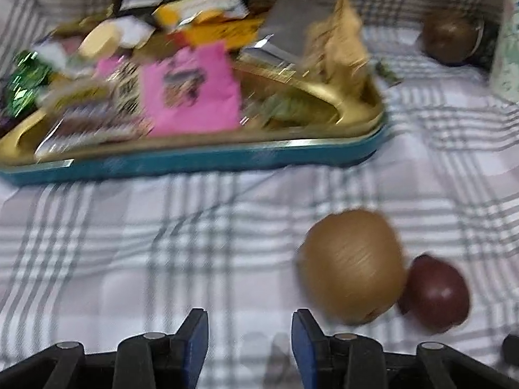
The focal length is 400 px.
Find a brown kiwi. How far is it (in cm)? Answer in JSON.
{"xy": [353, 274], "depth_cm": 18.3}
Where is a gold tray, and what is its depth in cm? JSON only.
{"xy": [350, 118], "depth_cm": 24.8}
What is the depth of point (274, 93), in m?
0.26
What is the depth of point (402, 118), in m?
0.28
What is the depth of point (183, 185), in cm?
25.7
